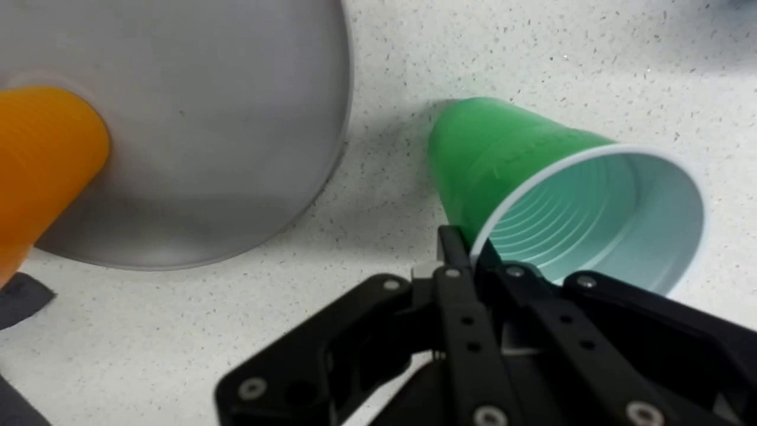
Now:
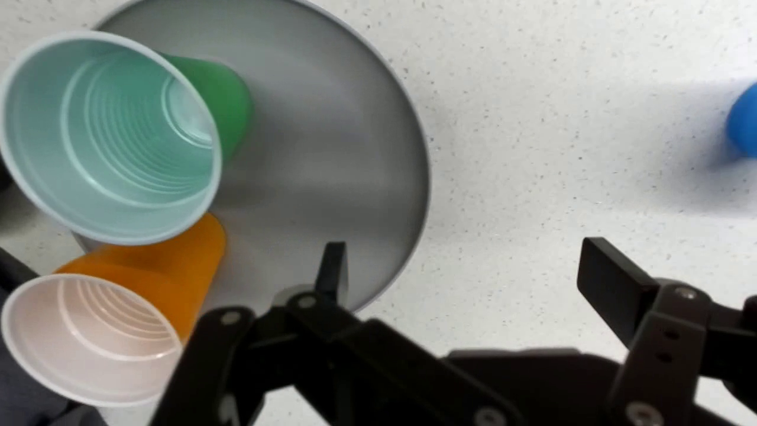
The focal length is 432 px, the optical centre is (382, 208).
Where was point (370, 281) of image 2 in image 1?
[295, 190]
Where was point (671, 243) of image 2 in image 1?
[679, 117]
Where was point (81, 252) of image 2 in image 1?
out of view
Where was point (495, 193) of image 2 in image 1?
[445, 58]
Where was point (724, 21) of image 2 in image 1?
out of view
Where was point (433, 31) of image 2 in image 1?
out of view
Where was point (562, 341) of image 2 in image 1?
hidden
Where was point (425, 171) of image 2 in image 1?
[345, 25]
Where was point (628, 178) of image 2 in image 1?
[622, 25]
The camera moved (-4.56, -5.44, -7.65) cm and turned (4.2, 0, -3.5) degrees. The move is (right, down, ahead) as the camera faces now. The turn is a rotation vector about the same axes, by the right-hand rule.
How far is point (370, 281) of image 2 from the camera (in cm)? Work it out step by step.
In image 1: (295, 190)
Lens distortion: small
Corrected for the turn = (295, 190) rotated by (-4.2, 0, 3.5) degrees = (295, 216)
Shift in x = 295 − 370 = -75 px
Pixels from centre = 295 − 382 = -87 px
Depth = (focal length × move right − pixels from centre × move ahead) / shift = (432 × (-4.56) − (-87) × (-7.65)) / (-75) = (-1969.92 − 665.55) / (-75) = -2635.47 / (-75) = 35.1 cm
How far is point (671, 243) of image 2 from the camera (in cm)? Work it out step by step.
In image 1: (679, 117)
Lens distortion: small
Corrected for the turn = (679, 117) rotated by (-4.2, 0, 3.5) degrees = (680, 168)
Shift in y = 168 − 243 = -75 px
Pixels from centre = 168 − 208 = -40 px
Depth = (focal length × move down − pixels from centre × move ahead) / shift = (432 × (-5.44) − (-40) × (-7.65)) / (-75) = (-2350.08 − 306) / (-75) = -2656.08 / (-75) = 35.4 cm
